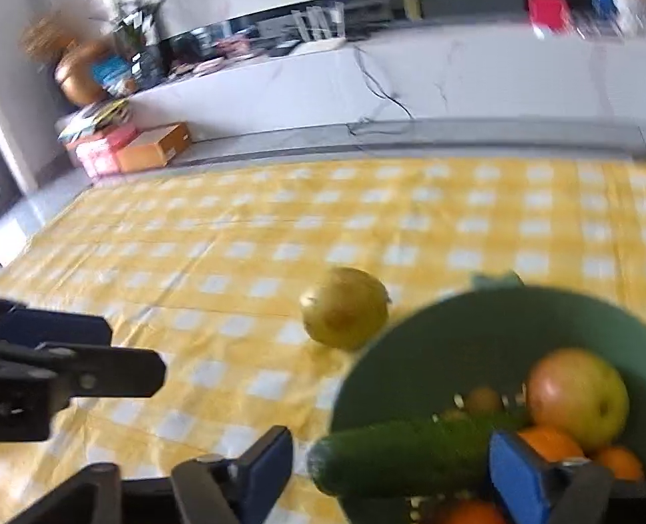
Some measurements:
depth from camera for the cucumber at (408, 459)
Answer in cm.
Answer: 21.0 cm from the camera.
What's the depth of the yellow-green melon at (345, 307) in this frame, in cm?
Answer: Roughly 35.8 cm from the viewpoint.
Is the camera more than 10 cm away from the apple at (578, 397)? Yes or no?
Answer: yes
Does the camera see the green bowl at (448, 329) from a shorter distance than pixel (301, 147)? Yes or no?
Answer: yes
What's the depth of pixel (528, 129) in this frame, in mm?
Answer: Around 1537 mm.
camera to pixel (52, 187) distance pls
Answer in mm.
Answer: About 2539 mm from the camera.
